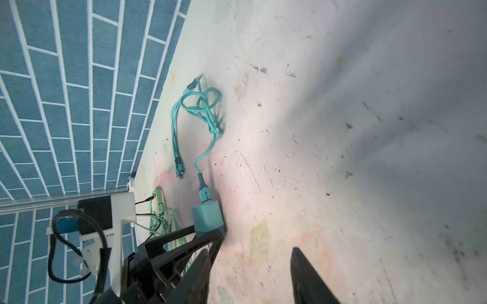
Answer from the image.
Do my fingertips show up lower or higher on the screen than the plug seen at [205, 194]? Lower.
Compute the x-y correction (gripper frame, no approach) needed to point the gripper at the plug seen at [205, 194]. Left: 5.9 cm; down: 6.9 cm.
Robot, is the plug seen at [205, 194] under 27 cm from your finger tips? Yes.
